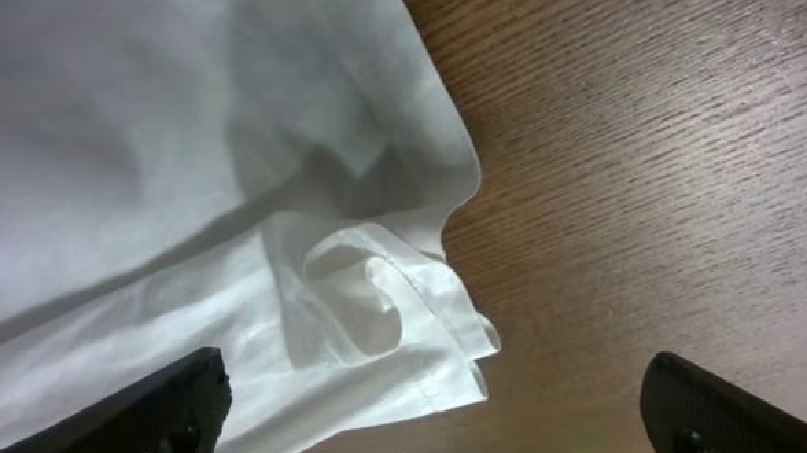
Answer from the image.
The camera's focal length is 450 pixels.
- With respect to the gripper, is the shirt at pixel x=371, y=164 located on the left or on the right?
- Left, no doubt.
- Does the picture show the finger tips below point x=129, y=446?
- No.
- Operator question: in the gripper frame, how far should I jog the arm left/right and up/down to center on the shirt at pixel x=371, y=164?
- Shift 0.7 in left and 1.2 in up.
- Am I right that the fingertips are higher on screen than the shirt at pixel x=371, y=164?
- No.
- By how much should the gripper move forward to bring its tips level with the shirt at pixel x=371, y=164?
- That'd be 1.9 in.
